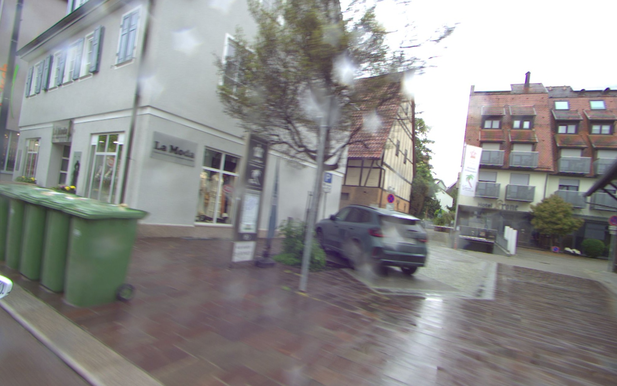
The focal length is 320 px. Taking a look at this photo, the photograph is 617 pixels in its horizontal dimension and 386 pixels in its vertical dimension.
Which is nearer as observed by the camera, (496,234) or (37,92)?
(37,92)

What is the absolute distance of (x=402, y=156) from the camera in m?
23.9

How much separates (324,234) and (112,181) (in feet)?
20.4

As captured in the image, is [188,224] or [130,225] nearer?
[130,225]

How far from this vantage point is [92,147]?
971 centimetres

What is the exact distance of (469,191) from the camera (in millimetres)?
25833

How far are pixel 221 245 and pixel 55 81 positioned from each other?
34.2 feet

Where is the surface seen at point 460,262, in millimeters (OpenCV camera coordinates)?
(6435, 2498, 13539)

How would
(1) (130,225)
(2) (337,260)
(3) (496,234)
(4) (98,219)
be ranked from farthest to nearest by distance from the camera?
(3) (496,234) > (2) (337,260) > (1) (130,225) > (4) (98,219)

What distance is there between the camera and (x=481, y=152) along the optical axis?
26062 mm

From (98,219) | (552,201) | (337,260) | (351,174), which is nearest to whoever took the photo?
(98,219)

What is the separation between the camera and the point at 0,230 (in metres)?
4.58

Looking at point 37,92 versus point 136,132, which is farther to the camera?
point 37,92

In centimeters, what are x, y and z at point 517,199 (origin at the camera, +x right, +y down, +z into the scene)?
(1787, -16, 2727)

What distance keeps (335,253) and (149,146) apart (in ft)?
20.5

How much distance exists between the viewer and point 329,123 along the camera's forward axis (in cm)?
534

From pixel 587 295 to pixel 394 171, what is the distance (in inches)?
550

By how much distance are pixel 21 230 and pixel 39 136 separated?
11636mm

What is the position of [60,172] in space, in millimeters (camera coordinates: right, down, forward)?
(-9546, -1074, 12135)

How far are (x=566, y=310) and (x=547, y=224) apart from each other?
77.1ft

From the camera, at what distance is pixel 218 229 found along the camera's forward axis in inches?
375

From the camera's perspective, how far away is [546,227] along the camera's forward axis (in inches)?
1009

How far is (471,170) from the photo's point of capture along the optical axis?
2587 centimetres
